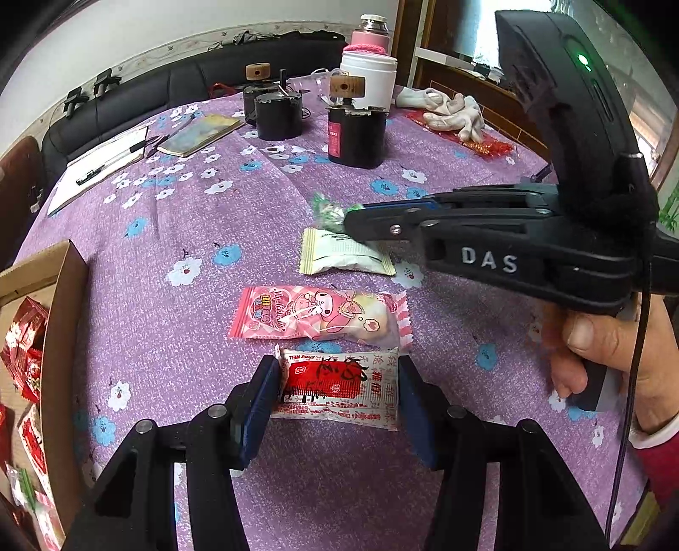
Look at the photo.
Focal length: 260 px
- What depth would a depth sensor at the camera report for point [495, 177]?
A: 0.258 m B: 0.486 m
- A: 0.258 m
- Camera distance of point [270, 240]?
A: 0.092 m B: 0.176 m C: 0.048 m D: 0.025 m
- B: 0.176 m
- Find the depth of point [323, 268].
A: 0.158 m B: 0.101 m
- A: 0.158 m
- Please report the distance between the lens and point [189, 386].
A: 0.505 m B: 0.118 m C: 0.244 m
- B: 0.118 m
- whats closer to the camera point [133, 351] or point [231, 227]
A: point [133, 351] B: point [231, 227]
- A: point [133, 351]
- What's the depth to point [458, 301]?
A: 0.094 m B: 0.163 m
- B: 0.163 m
